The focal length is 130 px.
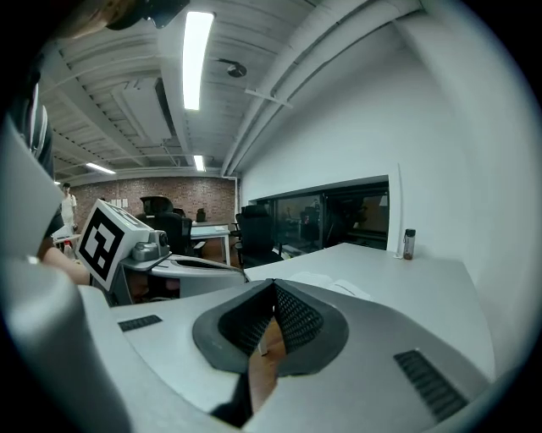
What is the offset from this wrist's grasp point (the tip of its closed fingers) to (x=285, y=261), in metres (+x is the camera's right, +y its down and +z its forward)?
(0.080, 0.230, 0.684)

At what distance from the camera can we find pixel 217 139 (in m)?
2.77

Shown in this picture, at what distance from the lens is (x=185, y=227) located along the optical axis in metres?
1.51

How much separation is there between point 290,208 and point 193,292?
2.55 metres

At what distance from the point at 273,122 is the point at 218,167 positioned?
2.88m

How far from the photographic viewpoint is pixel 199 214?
12.946 feet

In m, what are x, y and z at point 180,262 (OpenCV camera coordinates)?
(-0.122, 0.059, 0.140)

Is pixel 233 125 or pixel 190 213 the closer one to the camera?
pixel 233 125

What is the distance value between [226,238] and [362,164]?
1916mm

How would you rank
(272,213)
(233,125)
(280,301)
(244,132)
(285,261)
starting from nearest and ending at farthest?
(280,301) < (285,261) < (244,132) < (233,125) < (272,213)

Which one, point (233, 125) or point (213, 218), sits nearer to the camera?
point (233, 125)

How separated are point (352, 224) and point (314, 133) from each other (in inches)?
57.61

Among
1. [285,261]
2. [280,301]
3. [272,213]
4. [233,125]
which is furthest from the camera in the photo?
[272,213]

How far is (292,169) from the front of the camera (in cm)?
185.8

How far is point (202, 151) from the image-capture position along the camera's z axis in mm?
3249

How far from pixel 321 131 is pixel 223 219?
4.20m

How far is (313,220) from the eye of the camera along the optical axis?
2.05 m

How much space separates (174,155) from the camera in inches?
102.91

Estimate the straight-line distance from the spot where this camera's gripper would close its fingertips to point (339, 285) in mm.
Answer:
504

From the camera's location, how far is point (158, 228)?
85.4 centimetres

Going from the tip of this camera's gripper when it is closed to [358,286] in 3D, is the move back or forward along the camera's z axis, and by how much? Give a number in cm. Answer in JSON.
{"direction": "forward", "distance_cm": 34.6}

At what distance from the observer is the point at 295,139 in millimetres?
1761

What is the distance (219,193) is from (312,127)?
395.2cm

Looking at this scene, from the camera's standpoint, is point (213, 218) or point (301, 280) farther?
point (213, 218)

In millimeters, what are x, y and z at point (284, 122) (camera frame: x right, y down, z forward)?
(190, -1710, 1971)

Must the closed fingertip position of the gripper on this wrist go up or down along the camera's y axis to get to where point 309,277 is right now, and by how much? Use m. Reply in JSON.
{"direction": "down", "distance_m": 0.243}

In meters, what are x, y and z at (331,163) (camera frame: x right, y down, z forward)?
(0.622, -0.588, 1.261)
